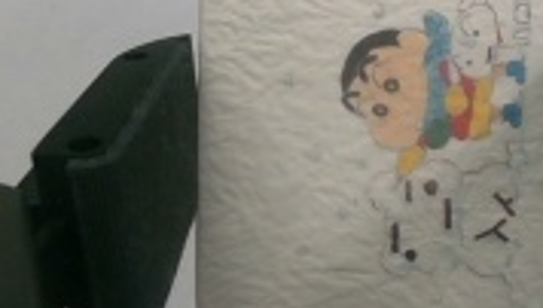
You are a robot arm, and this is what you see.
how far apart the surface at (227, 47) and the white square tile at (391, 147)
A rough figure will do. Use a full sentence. In the real scene, the surface at (227, 47) and the white square tile at (391, 147) are separated by 3 cm, point to point.
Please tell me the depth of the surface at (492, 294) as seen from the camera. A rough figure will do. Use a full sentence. The camera sees the surface at (492, 294) at a depth of 9 cm.
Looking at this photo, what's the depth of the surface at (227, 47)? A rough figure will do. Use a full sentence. The depth of the surface at (227, 47) is 9 cm.
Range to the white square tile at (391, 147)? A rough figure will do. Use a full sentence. The z-distance from the camera to the white square tile at (391, 147) is 9 cm.
